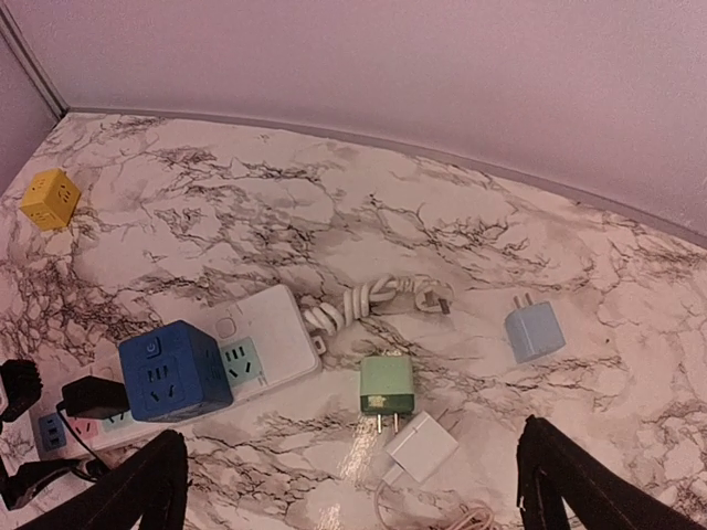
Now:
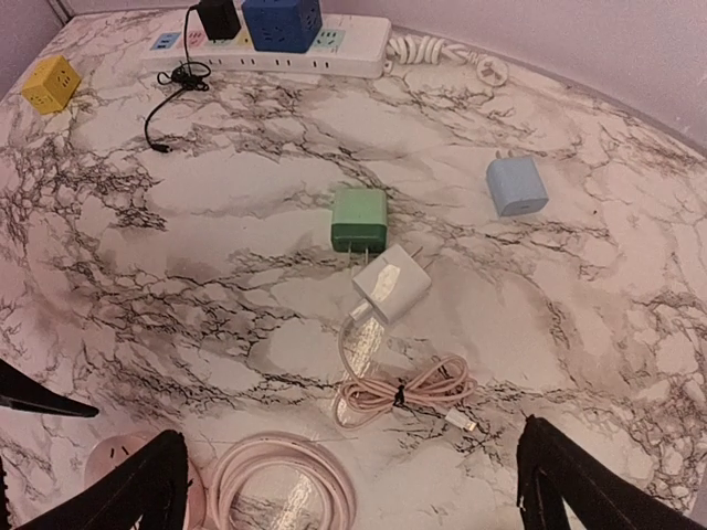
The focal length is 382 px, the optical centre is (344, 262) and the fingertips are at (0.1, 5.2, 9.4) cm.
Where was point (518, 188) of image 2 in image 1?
[537, 339]
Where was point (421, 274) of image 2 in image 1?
[449, 440]
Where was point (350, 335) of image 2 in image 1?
[384, 493]
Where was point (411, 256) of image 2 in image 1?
[439, 422]
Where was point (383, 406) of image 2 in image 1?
out of view
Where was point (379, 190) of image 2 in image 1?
[403, 352]
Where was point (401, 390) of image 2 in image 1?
out of view
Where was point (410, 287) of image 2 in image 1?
[439, 453]
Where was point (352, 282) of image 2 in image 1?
[385, 450]
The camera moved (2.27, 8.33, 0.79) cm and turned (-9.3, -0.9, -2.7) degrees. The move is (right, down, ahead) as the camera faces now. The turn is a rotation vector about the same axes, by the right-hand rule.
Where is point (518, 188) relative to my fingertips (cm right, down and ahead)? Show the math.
In image 1: (537, 339)
Lens distortion: too large to triangulate
Estimated depth ≈ 28.0 cm
Right of the camera ≈ 13.9 cm
Down from the camera ≈ -5.9 cm
Offset = (right, down, depth) - fingertips = (13.9, -5.9, 28.0) - (0.1, 5.2, 9.4) = (13.8, -11.1, 18.6) cm
Between the fingers? no
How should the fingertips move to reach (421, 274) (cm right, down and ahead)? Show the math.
In image 1: (449, 440)
Lens distortion: too large to triangulate
Estimated depth ≈ 26.3 cm
Right of the camera = (x - centre x) * depth / focal length = (421 - 344) * 26.3 / 382 = 5.3 cm
Down from the camera = (y - centre y) * depth / focal length = (274 - 262) * 26.3 / 382 = 0.8 cm
Offset = (right, down, depth) - fingertips = (5.3, 0.8, 26.3) - (0.1, 5.2, 9.4) = (5.2, -4.4, 16.9) cm
Between the fingers? no
